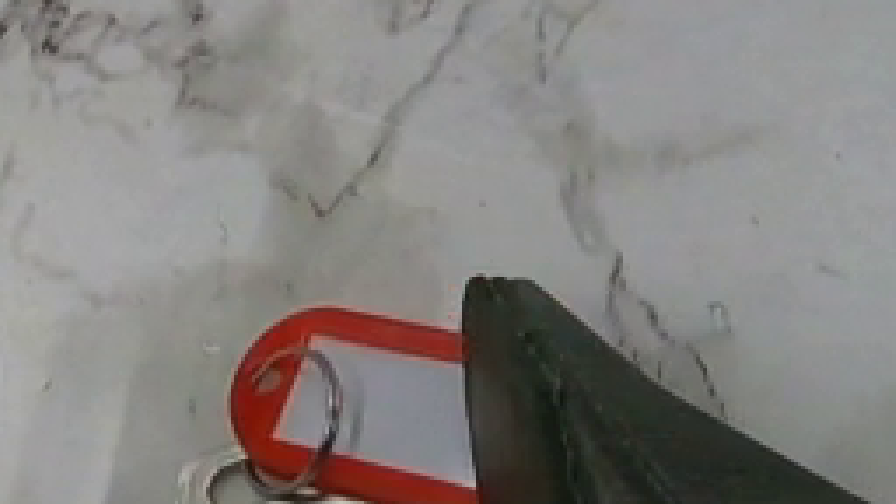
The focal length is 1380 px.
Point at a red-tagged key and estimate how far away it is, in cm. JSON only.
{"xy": [344, 393], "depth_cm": 16.5}
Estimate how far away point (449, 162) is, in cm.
18.1
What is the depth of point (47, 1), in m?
0.229
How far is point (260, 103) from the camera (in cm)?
19.9
